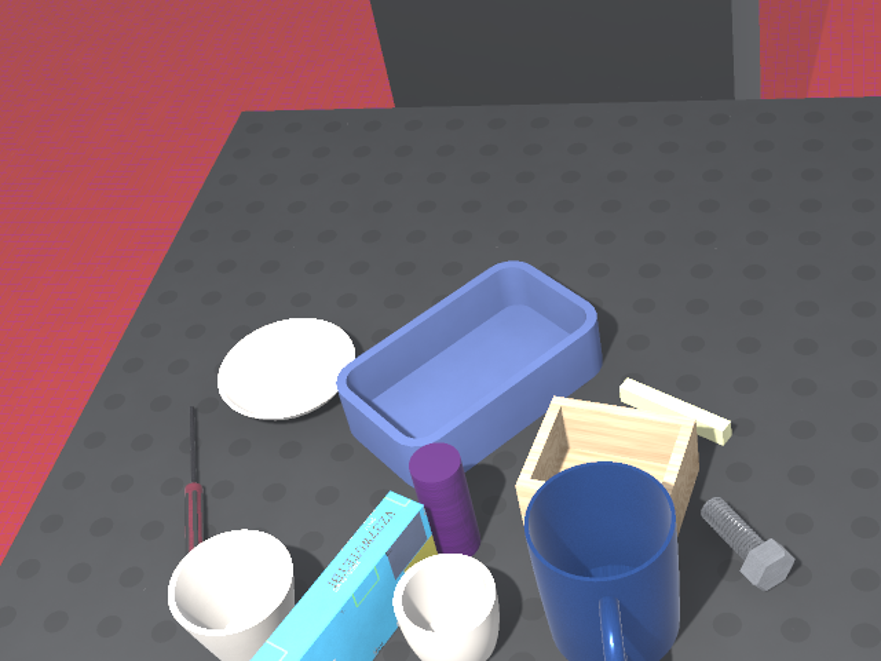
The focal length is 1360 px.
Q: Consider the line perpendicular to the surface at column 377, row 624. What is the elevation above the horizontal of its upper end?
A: 0°
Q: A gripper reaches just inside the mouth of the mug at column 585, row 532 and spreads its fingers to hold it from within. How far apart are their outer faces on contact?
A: 2.9 inches
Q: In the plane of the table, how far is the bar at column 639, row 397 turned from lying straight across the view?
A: 39°
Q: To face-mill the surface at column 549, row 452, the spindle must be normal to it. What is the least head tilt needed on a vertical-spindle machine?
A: 89°
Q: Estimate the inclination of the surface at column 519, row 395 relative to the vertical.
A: 0°
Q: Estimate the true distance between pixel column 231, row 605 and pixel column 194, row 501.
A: 3.4 inches
